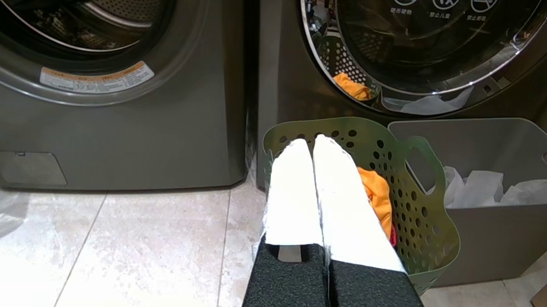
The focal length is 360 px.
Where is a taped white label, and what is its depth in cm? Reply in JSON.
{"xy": [116, 81], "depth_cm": 79.5}
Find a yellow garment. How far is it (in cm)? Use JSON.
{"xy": [353, 88], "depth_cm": 78.2}
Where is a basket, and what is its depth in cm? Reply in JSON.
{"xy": [427, 232], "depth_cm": 63.3}
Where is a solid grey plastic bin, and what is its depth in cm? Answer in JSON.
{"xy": [503, 145], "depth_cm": 87.6}
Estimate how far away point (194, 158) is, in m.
0.927
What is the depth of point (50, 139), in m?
0.845
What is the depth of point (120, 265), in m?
0.819
